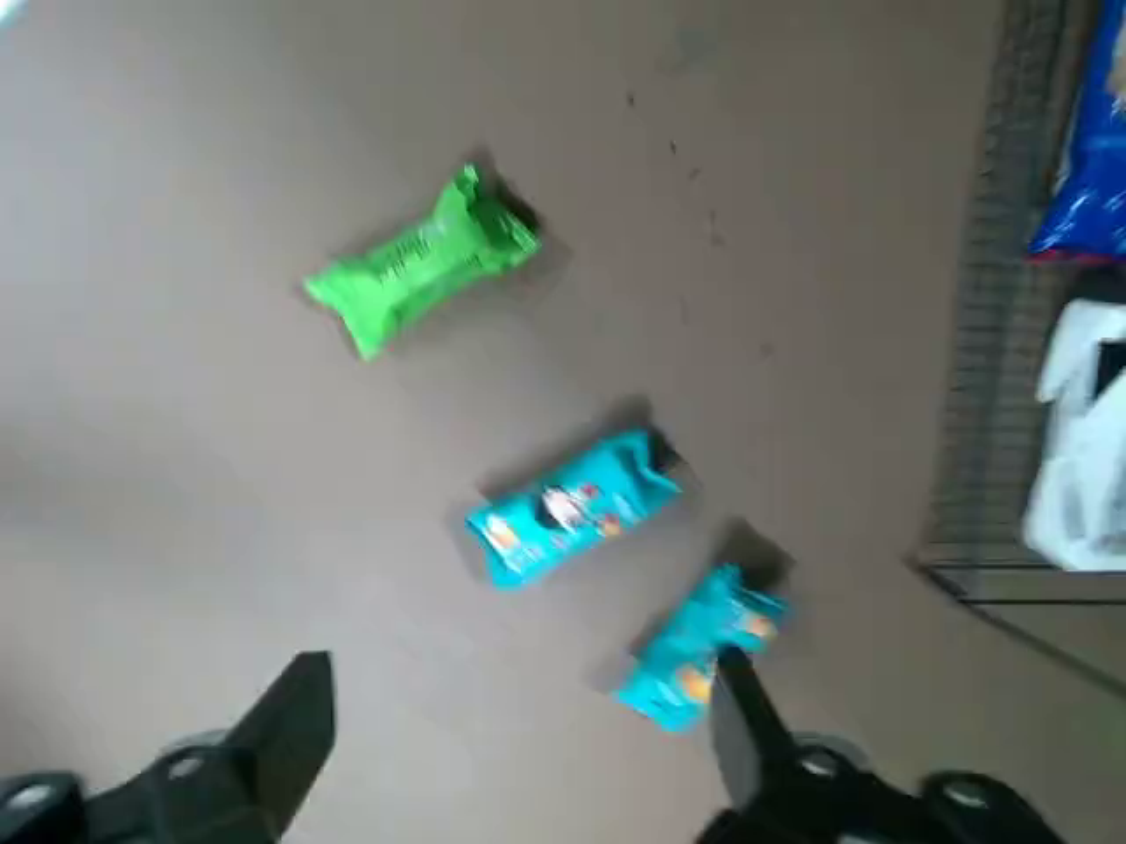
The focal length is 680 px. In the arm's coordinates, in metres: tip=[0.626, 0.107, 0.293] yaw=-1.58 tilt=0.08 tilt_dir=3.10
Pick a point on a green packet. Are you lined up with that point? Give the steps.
Green packet: at (475, 238)
Where the gripper would land: (554, 422)
Offset right in the picture: about -0.042 m
Offset up in the picture: about 0.113 m
Picture right, in the arm's axes = (cos(yaw), sin(yaw)) = (cos(-1.58), sin(-1.58)) = (-0.009, -1.000)
Picture up, in the arm's axes = (-sin(yaw), cos(yaw)) = (1.000, -0.009)
Move = offset right * picture right + offset up * picture up = -0.042 * (-0.009, -1.000) + 0.113 * (1.000, -0.009) = (0.113, 0.041) m
New position = tip + move = (0.626, 0.107) + (0.113, 0.041) = (0.739, 0.148) m
Distance to move = sqrt(0.113^2 + 0.041^2) = 0.120 m
Lined up (within 0.02 m)? 0.120 >= 0.02, so no
